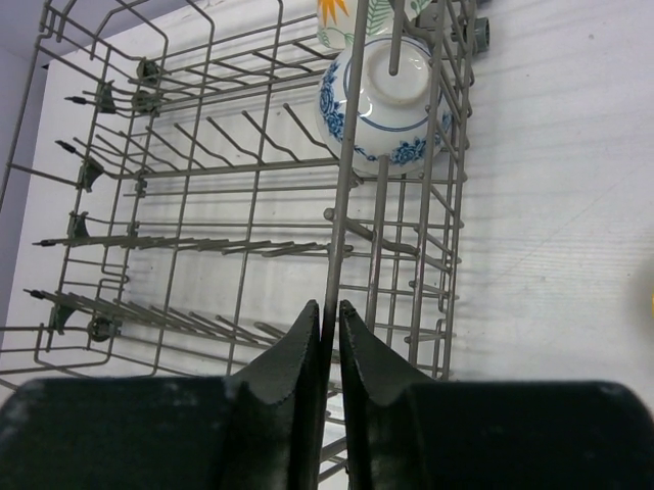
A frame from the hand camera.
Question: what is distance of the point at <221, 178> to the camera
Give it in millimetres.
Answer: 493 mm

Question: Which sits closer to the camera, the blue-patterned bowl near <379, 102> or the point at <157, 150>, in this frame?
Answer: the blue-patterned bowl near <379, 102>

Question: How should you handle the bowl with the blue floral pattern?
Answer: Grip it gently by the rim and avoid knocking it against the metal wires, since it looks breakable.

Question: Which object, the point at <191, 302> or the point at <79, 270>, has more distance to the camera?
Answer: the point at <79, 270>

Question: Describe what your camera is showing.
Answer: A dark gripper is at a grey wire dish rack on a white surface, with a blue-and-white bowl and part of a colourfully patterned dish near the top.

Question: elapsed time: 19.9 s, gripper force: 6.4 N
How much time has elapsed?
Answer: 19.9 seconds have elapsed.

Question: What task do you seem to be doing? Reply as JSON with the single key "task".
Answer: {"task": "loading or unloading a dish rack"}

